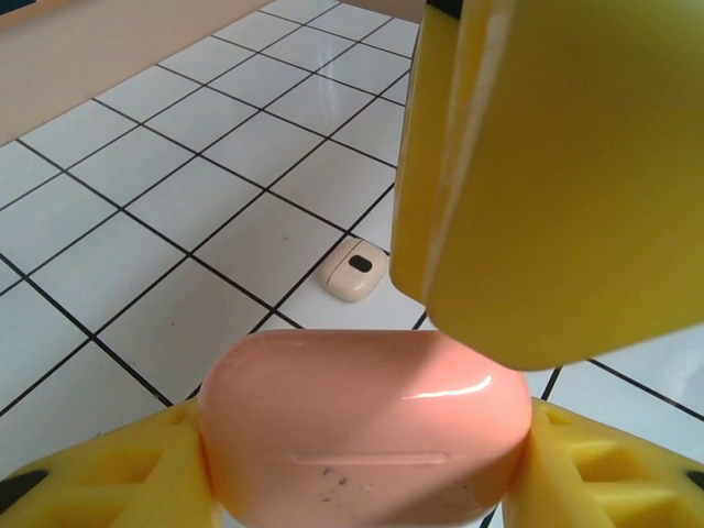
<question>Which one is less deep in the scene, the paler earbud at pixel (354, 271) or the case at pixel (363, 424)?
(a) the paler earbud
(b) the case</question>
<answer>(b)</answer>
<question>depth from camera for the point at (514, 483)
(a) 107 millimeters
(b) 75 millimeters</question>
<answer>(b)</answer>
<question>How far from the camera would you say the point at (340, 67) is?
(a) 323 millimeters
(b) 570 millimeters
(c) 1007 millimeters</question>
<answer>(b)</answer>
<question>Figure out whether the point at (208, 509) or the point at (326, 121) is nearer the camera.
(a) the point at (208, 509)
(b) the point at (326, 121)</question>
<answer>(a)</answer>
